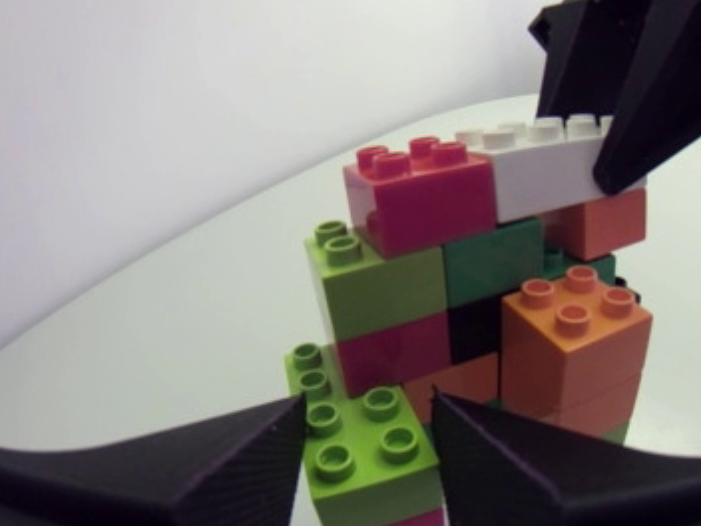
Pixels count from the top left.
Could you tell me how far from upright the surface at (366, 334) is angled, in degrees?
About 9°

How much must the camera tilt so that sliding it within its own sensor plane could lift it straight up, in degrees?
About 31°

